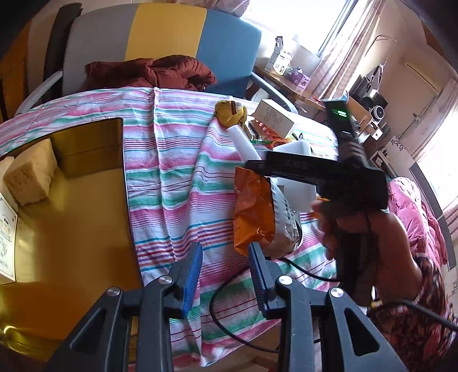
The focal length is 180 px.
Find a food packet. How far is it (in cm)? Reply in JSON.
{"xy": [264, 217], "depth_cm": 17.0}
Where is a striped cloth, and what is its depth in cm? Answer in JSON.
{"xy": [182, 159], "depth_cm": 25.3}
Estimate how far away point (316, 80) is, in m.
1.17
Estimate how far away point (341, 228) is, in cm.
13.8
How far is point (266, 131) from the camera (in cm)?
37.5
